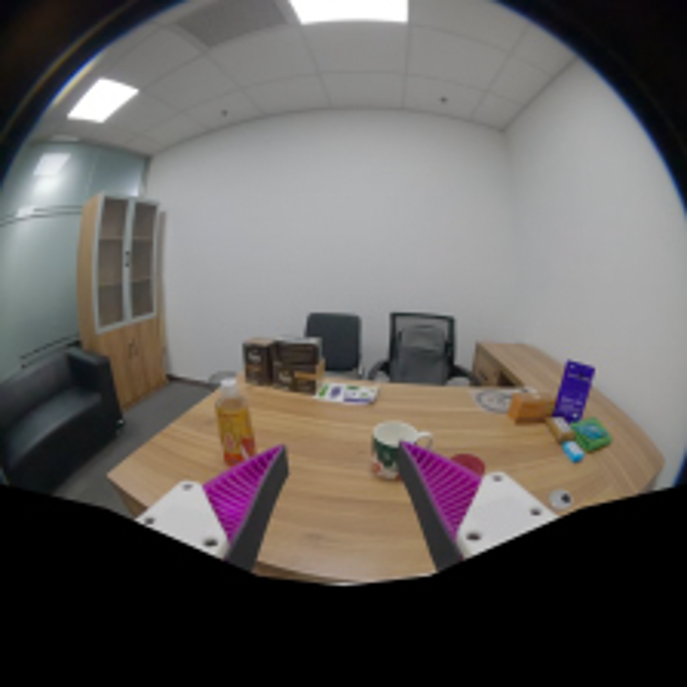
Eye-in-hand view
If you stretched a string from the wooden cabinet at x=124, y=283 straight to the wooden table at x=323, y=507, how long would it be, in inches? About 87.0 inches.
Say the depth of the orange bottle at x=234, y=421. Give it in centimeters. About 45.9 centimeters.
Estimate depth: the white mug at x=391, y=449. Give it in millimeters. About 454 millimeters.
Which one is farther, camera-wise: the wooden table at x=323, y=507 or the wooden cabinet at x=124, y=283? The wooden cabinet.
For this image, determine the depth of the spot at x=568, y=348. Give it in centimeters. About 113.8 centimeters.
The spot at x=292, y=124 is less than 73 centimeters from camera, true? No.
